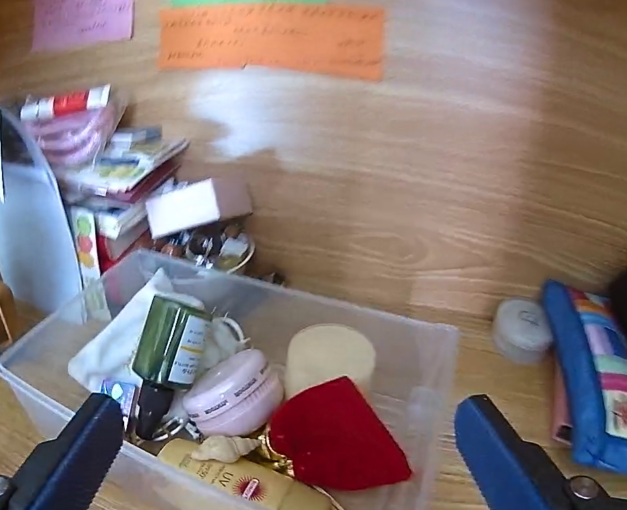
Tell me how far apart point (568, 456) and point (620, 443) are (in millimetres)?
58

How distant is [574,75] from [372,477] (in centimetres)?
34.2

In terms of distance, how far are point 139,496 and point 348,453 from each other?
0.131 metres

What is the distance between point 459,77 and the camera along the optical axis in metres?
0.305

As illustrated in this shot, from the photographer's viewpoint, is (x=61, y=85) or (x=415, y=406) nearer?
(x=415, y=406)

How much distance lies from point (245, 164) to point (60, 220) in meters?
0.178

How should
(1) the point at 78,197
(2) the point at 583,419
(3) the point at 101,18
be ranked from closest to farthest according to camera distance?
(2) the point at 583,419, (1) the point at 78,197, (3) the point at 101,18

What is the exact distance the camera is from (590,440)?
0.678 ft

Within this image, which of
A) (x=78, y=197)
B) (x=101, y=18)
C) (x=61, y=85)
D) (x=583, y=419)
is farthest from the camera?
(x=61, y=85)

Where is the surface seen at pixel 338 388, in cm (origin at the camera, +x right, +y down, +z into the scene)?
(1.3, 6.7, 20.1)

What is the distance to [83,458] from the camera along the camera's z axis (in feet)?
0.242

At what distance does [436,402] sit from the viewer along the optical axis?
0.212m

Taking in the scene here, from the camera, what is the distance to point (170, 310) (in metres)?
0.239

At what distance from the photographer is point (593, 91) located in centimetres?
27.5

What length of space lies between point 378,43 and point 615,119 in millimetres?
220

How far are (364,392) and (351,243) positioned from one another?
0.618 ft

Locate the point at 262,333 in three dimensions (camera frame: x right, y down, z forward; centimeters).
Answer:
(-3.9, 6.0, 30.9)

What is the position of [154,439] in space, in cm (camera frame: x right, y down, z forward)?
(-10.5, 12.1, 23.9)

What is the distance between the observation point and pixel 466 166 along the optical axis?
1.113 feet

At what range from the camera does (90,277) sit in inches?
13.03

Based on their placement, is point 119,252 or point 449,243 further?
point 449,243

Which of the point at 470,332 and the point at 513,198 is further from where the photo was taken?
the point at 470,332

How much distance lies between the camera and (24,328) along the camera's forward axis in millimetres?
330
